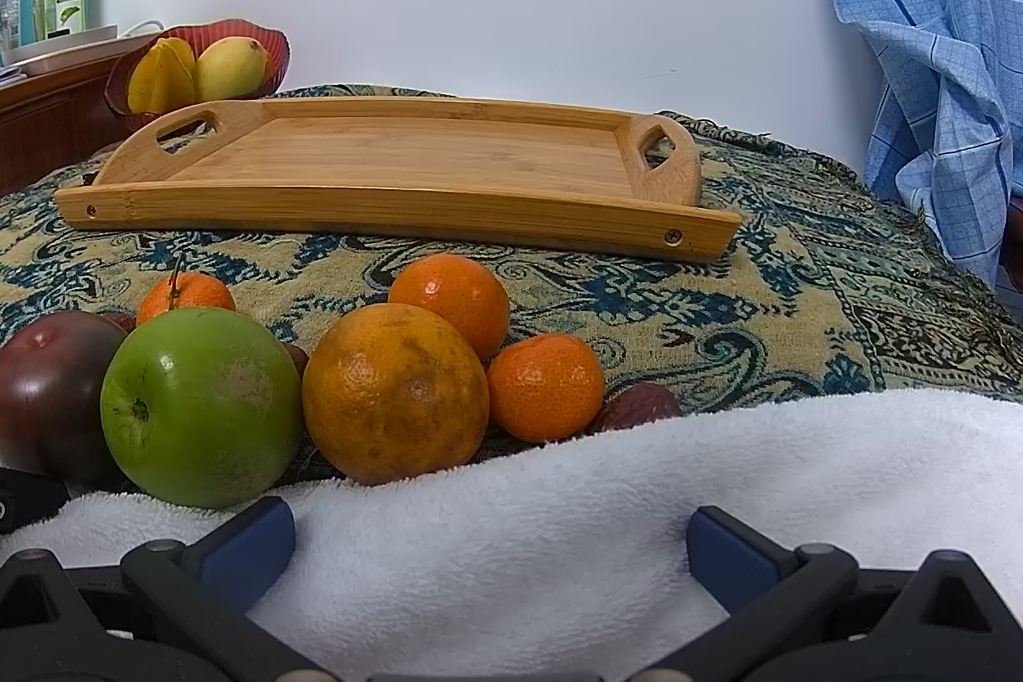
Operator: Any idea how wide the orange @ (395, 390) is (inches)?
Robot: 1.9 inches.
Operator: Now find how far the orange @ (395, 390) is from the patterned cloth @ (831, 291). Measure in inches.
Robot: 9.2 inches.
